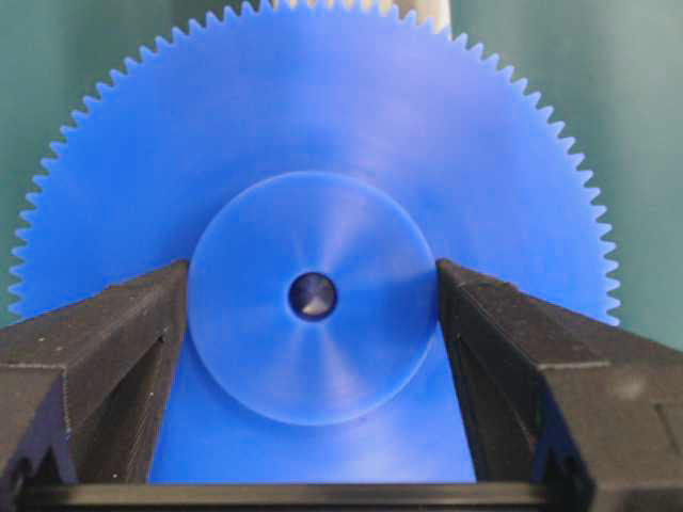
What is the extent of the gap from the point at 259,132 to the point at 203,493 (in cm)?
11.0

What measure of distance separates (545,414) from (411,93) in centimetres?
10.3

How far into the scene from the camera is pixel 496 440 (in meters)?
0.123

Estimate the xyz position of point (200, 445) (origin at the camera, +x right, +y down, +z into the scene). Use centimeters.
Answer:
(-3.2, 4.8, 16.9)

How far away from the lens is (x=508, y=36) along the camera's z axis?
22.8 cm

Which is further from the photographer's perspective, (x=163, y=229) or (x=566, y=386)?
(x=163, y=229)

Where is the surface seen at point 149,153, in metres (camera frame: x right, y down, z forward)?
(-0.044, -0.024, 0.168)

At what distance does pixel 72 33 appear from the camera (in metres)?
0.247

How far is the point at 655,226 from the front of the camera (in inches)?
8.81

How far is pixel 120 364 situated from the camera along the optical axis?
110mm

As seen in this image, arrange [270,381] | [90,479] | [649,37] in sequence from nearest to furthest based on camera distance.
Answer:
[90,479], [270,381], [649,37]

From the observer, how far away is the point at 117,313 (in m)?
0.115

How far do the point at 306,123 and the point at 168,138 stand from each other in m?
0.035

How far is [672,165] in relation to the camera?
22.3 cm

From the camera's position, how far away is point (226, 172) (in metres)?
0.169

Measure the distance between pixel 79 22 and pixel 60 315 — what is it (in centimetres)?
17.0

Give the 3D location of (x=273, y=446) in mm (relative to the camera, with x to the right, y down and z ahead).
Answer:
(-14, 49, 170)

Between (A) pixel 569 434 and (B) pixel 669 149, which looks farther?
(B) pixel 669 149

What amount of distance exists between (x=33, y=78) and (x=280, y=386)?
161 mm

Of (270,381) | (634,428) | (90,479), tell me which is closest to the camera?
(634,428)

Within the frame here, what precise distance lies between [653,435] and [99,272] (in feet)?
0.431

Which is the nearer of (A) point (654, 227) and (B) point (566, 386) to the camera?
(B) point (566, 386)

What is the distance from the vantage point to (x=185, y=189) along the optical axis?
0.554ft
